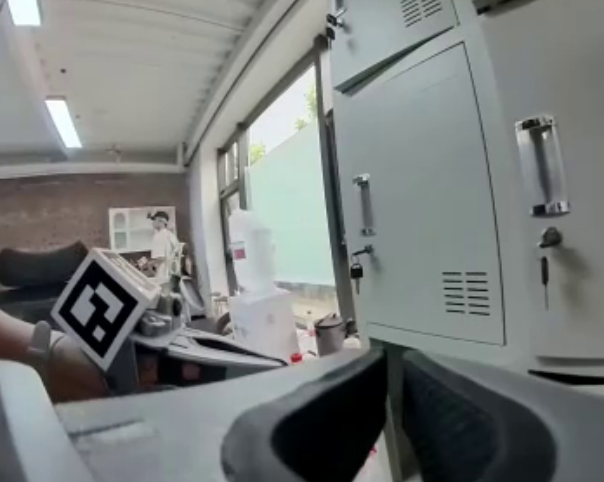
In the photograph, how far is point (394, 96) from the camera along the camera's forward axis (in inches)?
14.35

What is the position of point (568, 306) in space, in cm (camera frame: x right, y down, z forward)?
(27.0, 7.8, 17.9)

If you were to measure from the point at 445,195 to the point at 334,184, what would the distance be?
1.374 meters

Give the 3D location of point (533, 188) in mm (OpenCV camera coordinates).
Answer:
(236, -54, 197)

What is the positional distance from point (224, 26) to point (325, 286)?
2.311 meters

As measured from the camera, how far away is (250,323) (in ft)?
4.761

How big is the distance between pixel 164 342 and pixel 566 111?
1.408 feet

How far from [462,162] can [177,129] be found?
4.414 m

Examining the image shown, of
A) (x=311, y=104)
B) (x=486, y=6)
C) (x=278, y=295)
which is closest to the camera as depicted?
(x=486, y=6)

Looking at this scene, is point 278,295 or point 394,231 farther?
point 278,295

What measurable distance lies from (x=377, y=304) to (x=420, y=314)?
0.304ft

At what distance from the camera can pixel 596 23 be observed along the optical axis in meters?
0.102

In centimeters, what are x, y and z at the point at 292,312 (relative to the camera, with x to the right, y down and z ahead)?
(-6.7, 43.0, 160.2)

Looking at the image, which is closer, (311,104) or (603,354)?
(603,354)

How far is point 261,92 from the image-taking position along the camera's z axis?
8.363 feet

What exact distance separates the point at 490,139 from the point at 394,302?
294mm

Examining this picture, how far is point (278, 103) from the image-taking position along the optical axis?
7.947 ft

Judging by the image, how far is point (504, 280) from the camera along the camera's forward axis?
252mm

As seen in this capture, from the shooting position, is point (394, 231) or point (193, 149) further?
point (193, 149)

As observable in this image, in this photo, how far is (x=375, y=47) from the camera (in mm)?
372

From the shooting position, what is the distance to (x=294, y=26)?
1.606 metres

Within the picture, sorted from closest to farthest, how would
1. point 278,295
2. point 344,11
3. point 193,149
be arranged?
point 344,11, point 278,295, point 193,149

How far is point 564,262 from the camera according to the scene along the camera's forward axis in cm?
18.0
